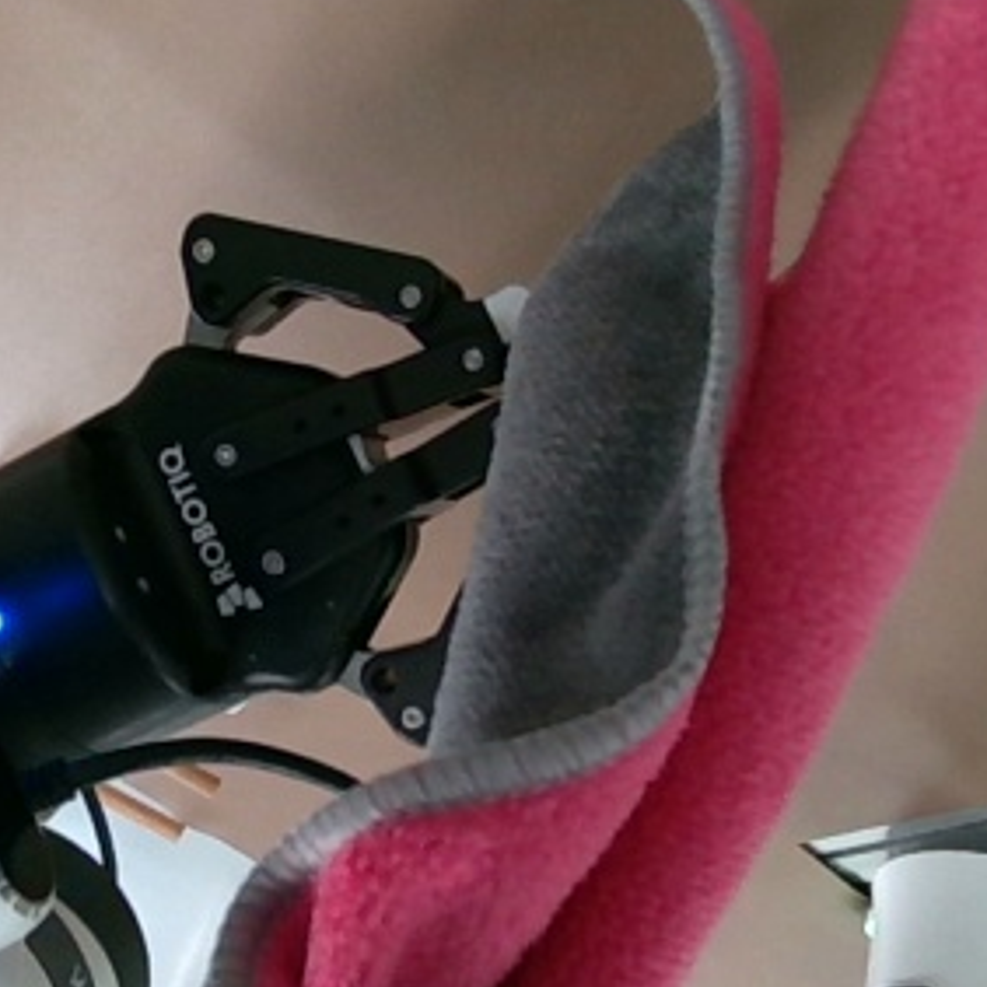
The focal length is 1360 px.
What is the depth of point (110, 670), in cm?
28.2
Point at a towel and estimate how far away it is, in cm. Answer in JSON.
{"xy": [733, 439], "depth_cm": 17.3}
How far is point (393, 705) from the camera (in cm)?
31.2
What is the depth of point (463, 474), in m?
0.301
